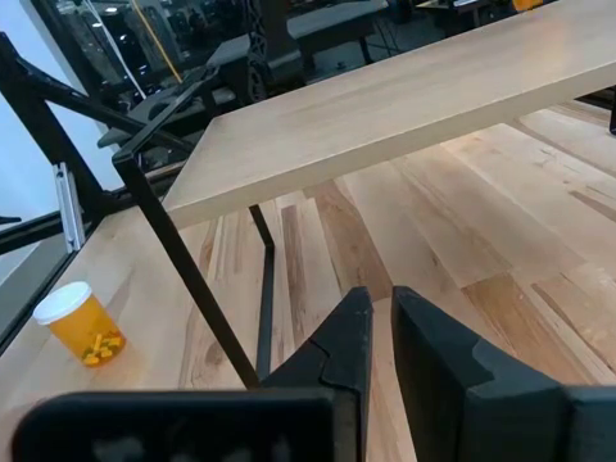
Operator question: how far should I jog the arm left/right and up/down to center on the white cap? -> 24.2 centimetres to the left, 11.6 centimetres down.
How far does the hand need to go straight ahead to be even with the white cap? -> 19.8 centimetres.
